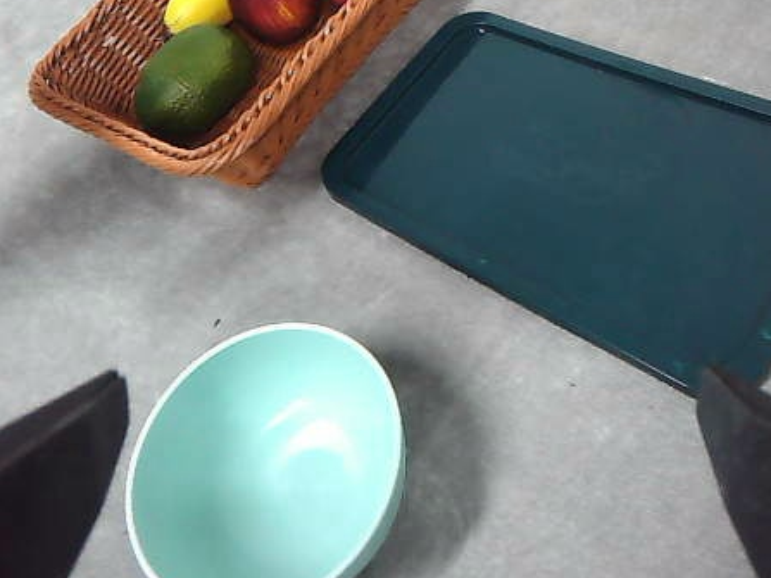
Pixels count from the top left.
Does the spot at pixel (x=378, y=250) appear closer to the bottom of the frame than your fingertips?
no
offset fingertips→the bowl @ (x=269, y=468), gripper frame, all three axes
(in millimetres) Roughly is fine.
left: 68, down: 178, forward: 196
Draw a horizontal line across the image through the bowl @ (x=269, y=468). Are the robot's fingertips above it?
yes
